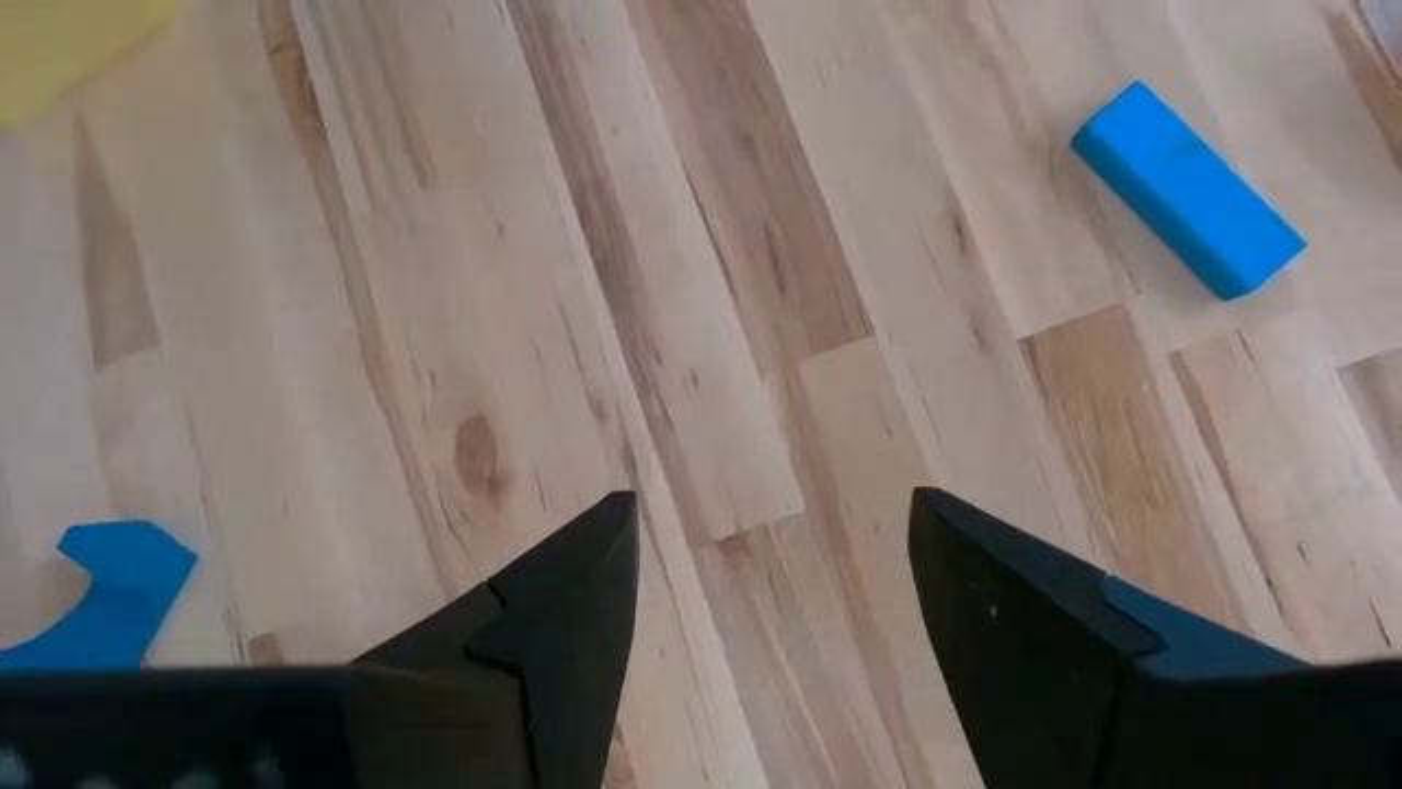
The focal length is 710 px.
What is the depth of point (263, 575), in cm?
27.6
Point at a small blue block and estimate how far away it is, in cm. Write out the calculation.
Location: (1135, 143)
Edges: (1102, 109), (1269, 276)
Span in pixels = sqrt((1269 - 1102)**2 + (276 - 109)**2) = 236 px
Physical span ~ 7.5 cm
Distance = focal length * physical span / span in pixels = 710 * 7.5 / 236 = 22.6 cm
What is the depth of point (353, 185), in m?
0.286
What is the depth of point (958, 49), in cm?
25.9
